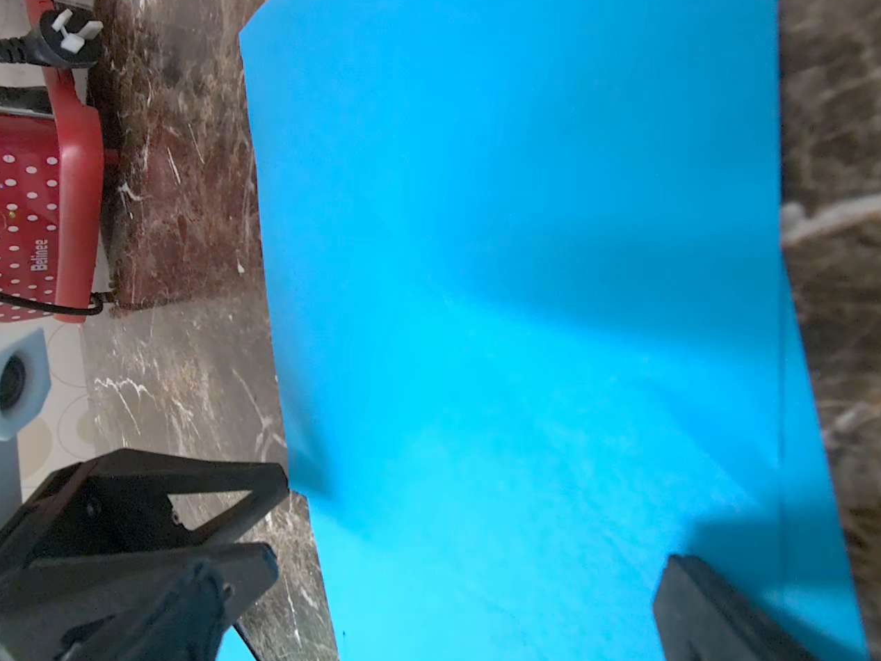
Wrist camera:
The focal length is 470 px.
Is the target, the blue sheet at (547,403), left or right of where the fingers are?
Right.

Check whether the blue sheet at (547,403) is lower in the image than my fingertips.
No.

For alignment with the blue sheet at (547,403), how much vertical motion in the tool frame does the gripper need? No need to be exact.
2 cm up.

